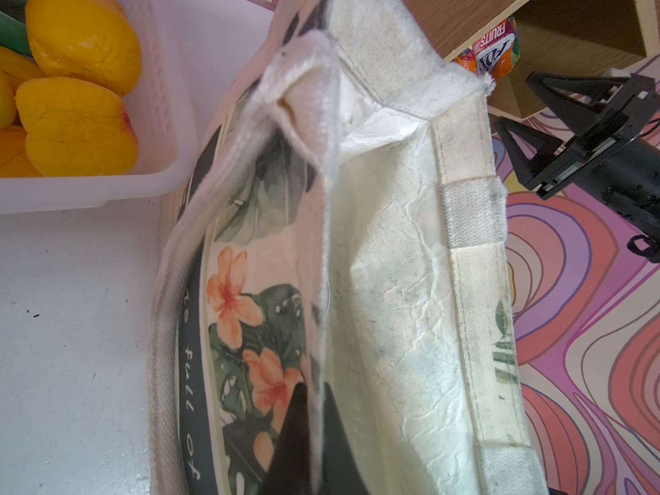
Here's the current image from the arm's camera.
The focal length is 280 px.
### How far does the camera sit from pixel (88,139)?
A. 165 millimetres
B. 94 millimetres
A

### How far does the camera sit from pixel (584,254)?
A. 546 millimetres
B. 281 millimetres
A

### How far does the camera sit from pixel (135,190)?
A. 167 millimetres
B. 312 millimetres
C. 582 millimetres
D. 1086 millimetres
A

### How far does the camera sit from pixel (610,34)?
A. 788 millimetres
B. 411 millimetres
B

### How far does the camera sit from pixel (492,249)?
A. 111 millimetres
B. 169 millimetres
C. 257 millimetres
B

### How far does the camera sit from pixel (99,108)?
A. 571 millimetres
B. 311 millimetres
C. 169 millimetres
C

